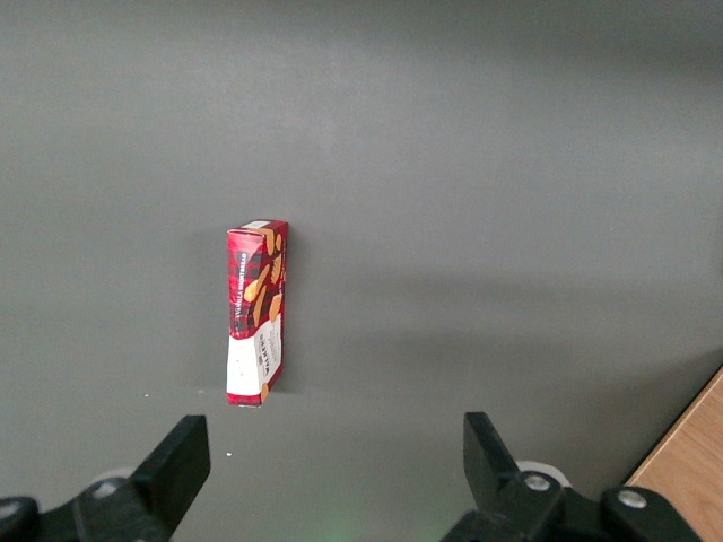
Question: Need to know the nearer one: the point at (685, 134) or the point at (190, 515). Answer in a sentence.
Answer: Looking at the point at (685, 134) and the point at (190, 515), what sits nearer the lens is the point at (685, 134).

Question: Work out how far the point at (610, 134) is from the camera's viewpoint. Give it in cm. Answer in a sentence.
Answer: The point at (610, 134) lies at roughly 50.4cm from the camera.

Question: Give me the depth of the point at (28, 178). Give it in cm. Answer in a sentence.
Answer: In camera coordinates, the point at (28, 178) has a depth of 51.7cm.

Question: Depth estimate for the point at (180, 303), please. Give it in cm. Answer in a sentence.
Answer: The point at (180, 303) appears at a camera distance of 55.5cm.

